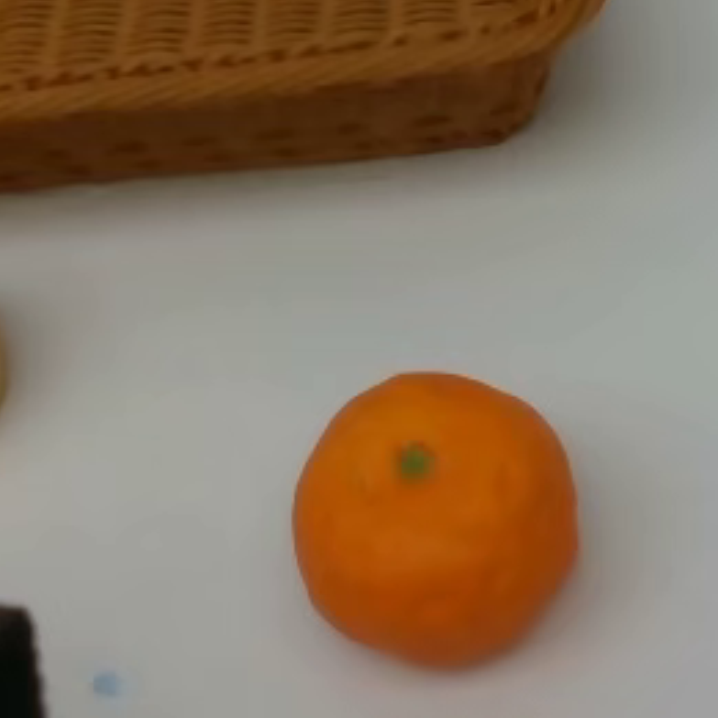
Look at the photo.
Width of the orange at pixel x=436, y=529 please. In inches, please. roughly 2.8 inches
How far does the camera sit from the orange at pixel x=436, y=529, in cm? roughly 39.4 centimetres
